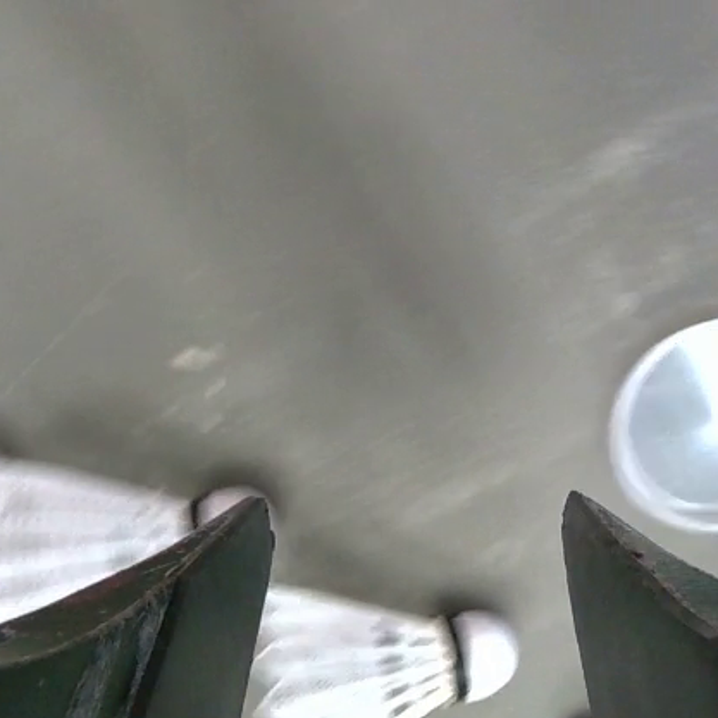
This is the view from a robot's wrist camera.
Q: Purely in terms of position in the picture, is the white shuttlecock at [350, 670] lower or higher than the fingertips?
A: The white shuttlecock at [350, 670] is lower in the picture.
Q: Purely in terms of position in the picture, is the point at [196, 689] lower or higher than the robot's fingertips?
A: The point at [196, 689] is lower in the picture.
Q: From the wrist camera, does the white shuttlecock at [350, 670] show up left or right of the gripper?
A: Left, judging by the image.
